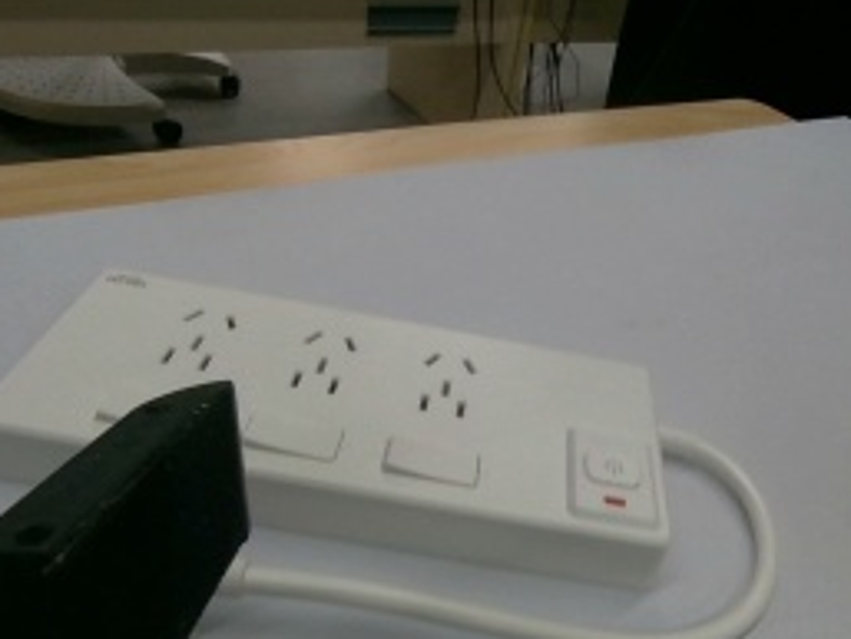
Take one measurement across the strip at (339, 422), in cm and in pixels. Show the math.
Real size ~ 21.0 cm
Edges: (14, 365), (659, 479)
Size in the image = sqrt((659 - 14)**2 + (479 - 365)**2) = 655 px
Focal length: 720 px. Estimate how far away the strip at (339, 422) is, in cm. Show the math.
Distance = focal length * real size / size in the image = 720 * 21.0 / 655 = 23.1 cm
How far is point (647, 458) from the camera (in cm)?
24.1
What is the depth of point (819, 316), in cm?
38.0
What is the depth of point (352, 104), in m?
2.134
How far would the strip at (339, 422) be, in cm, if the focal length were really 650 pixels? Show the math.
Distance = focal length * real size / size in the image = 650 * 21.0 / 655 = 20.8 cm
